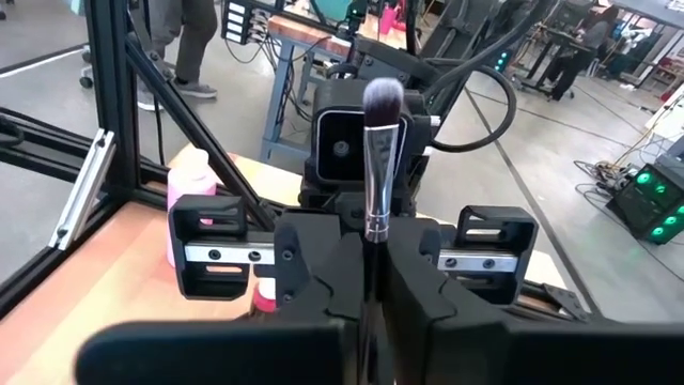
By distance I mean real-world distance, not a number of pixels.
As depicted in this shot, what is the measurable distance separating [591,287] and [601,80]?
190.79 inches

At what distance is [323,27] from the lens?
1.623 metres

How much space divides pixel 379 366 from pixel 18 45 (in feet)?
10.937

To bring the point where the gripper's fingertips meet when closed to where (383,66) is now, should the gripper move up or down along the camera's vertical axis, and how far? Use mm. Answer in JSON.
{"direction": "up", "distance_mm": 102}

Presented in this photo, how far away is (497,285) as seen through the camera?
195 millimetres

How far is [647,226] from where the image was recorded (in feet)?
8.995

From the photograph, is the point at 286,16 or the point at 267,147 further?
the point at 267,147

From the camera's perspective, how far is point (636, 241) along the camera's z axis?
107.75 inches

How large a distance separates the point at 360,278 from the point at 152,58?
41.1cm

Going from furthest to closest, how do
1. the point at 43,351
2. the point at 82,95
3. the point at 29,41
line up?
the point at 29,41, the point at 82,95, the point at 43,351

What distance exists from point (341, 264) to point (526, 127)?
4.880 metres

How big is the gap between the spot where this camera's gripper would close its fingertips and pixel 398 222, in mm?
54

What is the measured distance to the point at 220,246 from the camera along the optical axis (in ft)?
0.576

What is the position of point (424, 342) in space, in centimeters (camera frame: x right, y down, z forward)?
(1.5, 2.8, 6.3)

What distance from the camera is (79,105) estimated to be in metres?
2.030

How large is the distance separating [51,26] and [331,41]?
2.633 m

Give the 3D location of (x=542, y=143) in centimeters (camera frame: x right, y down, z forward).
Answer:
(233.5, -52.9, 399.2)

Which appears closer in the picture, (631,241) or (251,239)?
(251,239)

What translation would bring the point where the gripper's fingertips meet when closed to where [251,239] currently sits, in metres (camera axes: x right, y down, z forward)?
(-0.058, 0.008, 0.075)

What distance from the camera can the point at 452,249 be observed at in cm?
18.6

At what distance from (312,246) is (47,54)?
3.153 meters

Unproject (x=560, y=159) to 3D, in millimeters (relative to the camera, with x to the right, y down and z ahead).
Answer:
(2386, -322, 3739)

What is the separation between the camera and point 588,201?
309.2cm

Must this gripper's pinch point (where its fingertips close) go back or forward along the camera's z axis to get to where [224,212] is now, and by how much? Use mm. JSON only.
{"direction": "forward", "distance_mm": 66}

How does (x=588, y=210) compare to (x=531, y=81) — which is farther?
(x=531, y=81)

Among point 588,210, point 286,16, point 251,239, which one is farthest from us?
point 588,210

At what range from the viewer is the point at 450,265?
0.602 ft
